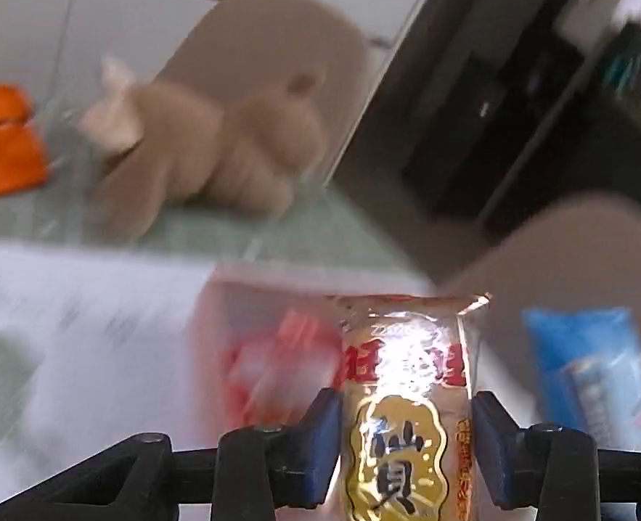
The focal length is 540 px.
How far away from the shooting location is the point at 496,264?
0.89 m

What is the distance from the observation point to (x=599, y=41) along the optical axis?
6.406 ft

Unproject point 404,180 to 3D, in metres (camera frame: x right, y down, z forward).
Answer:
(0.399, -0.387, 2.575)

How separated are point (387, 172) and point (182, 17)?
62.10 inches

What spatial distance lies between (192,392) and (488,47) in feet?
10.03

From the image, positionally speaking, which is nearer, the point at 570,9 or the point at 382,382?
the point at 382,382

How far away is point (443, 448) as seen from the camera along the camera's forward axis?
5.04 inches

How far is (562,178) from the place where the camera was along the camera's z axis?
2.16 meters

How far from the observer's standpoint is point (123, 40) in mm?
1149

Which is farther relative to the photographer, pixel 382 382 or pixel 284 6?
pixel 284 6

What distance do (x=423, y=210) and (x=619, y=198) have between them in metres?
0.89

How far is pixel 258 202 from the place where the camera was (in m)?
0.53

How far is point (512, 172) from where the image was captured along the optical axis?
234.0 centimetres

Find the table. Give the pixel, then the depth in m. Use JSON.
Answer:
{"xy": [4, 317], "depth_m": 0.344}

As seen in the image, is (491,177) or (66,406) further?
(491,177)

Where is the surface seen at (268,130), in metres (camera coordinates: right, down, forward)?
(-0.051, -0.124, 0.511)

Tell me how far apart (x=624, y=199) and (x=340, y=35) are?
1518 mm

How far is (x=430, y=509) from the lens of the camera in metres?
0.12
